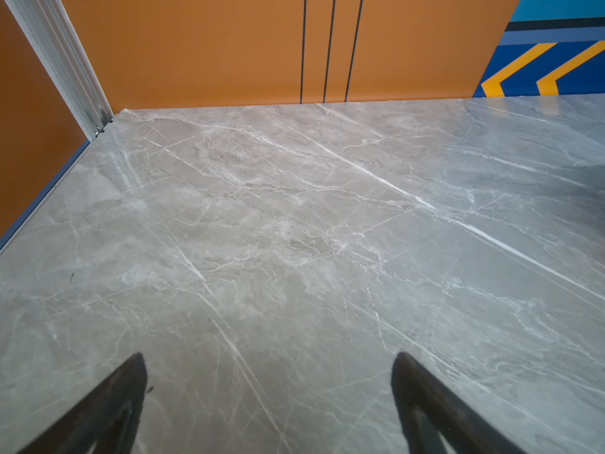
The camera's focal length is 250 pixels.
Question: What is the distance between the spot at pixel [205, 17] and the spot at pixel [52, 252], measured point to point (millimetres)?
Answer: About 331 millimetres

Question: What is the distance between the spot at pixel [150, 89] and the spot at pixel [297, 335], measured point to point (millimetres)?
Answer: About 426 millimetres

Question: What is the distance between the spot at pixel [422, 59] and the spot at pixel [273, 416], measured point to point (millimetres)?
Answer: About 463 millimetres

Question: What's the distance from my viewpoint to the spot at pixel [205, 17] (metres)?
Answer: About 0.331 metres

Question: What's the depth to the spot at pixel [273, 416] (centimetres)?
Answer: About 14.2 centimetres

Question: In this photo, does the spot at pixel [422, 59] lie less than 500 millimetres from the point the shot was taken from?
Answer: Yes

